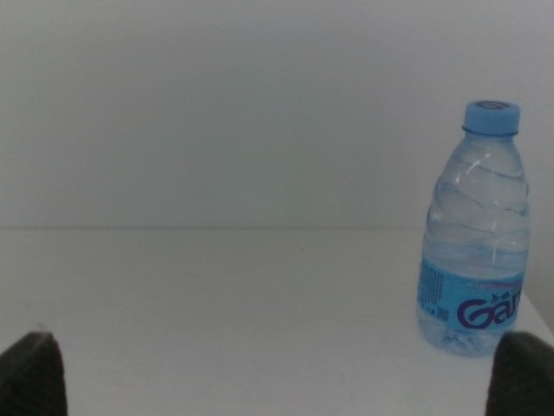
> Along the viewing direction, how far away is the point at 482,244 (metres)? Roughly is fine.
0.45 metres
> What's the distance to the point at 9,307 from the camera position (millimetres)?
511 millimetres
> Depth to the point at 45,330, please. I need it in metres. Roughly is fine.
0.48 metres
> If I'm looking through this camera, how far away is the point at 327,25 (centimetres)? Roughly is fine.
59 centimetres
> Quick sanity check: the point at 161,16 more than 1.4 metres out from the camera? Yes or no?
no
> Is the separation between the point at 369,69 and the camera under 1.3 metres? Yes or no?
yes
